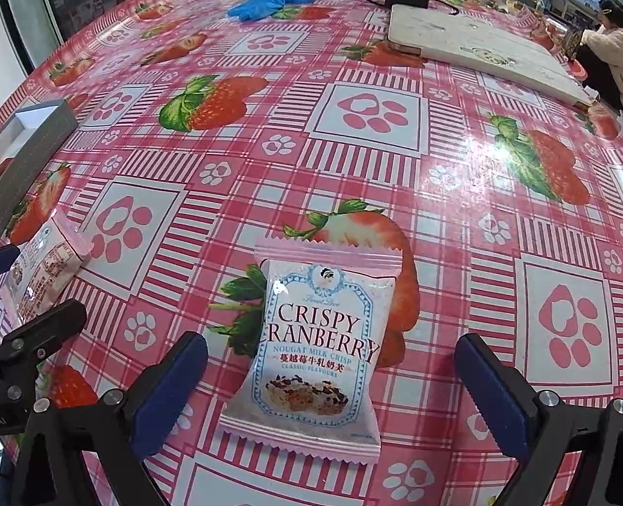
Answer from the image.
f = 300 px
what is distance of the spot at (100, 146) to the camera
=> 19 centimetres
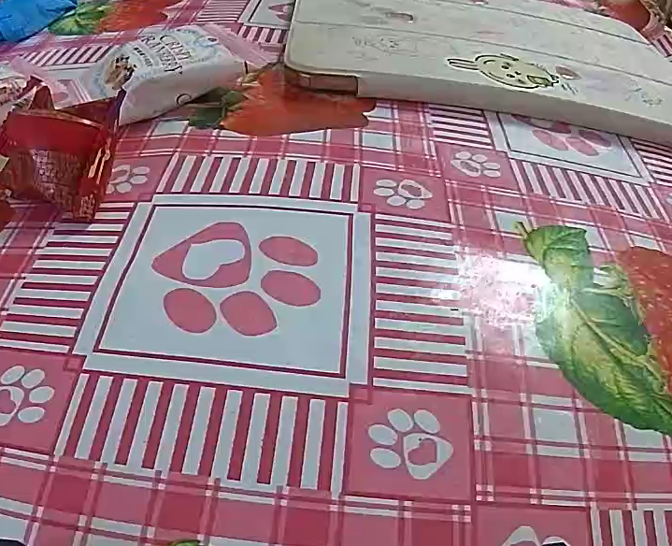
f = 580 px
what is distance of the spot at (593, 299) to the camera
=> 17 centimetres
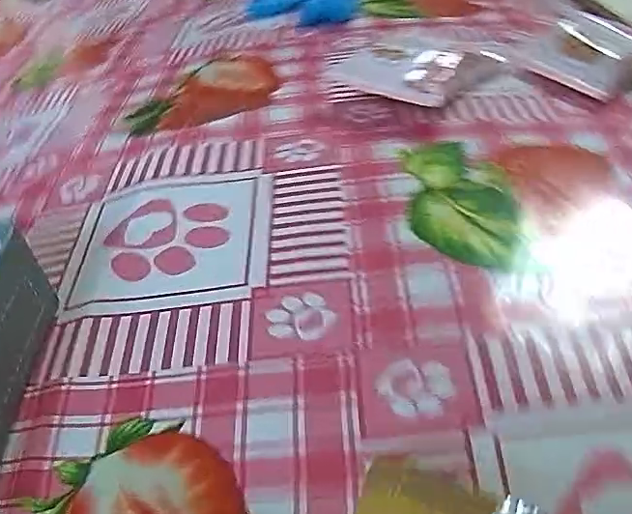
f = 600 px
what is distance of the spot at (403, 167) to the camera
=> 22 centimetres
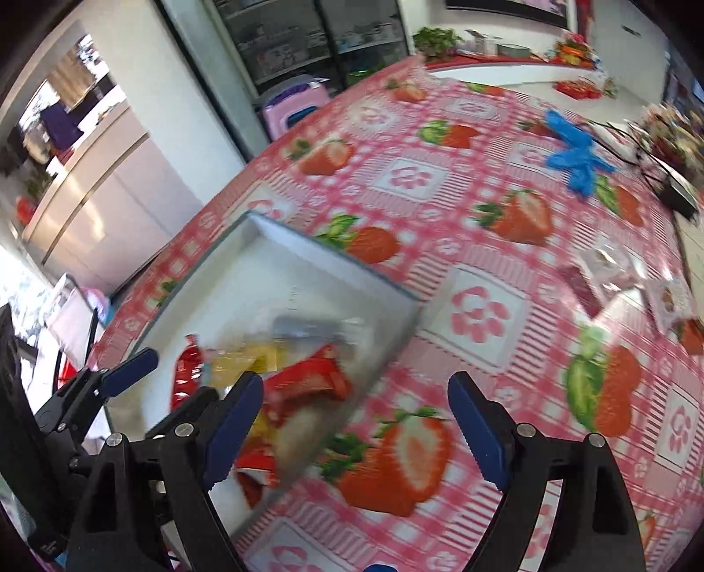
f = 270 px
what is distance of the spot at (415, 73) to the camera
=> 40 centimetres
